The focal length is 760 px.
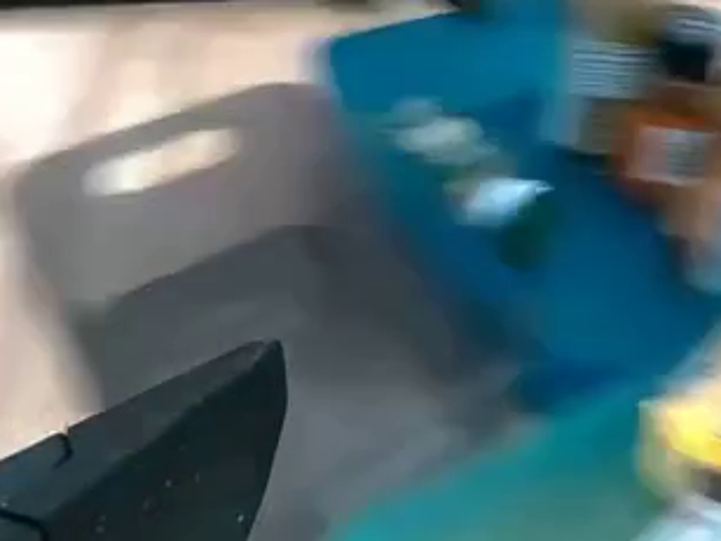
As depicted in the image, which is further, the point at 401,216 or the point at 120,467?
the point at 401,216

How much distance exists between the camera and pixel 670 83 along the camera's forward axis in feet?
1.12

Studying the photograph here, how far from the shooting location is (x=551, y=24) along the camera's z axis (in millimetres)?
461

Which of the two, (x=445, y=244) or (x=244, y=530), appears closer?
(x=244, y=530)

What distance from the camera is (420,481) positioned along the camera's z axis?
30.3cm

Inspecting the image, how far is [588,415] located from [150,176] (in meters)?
0.22

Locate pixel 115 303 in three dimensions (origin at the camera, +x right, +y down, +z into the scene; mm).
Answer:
(-112, 15, 379)

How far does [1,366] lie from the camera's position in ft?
1.18

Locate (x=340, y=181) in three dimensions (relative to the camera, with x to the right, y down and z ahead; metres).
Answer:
(-0.008, -0.044, 0.381)

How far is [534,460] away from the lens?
262 millimetres

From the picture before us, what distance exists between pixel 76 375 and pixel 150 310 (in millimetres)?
43

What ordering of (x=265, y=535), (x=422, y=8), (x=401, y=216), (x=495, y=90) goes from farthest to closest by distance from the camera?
(x=422, y=8) > (x=495, y=90) > (x=401, y=216) > (x=265, y=535)

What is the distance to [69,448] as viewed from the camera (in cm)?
7.7

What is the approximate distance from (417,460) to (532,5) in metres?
0.29

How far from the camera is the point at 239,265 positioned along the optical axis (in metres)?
0.39

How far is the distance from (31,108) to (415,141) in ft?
0.85

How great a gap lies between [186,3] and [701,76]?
405 mm

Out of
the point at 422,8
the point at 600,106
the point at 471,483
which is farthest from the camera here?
the point at 422,8

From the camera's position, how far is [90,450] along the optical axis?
0.08m

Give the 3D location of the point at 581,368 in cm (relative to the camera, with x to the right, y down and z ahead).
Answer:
(7.7, 3.4, 25.7)

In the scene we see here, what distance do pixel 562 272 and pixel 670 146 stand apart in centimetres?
8.4

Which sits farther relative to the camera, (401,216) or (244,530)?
(401,216)

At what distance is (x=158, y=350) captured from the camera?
1.173 feet
